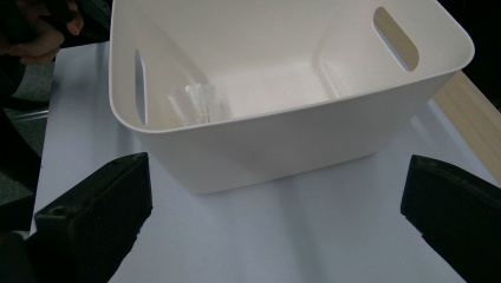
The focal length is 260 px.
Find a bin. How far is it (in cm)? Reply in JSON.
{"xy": [284, 126], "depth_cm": 17.3}
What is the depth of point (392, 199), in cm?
27.9
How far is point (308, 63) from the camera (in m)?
0.366
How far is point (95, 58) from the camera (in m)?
0.385
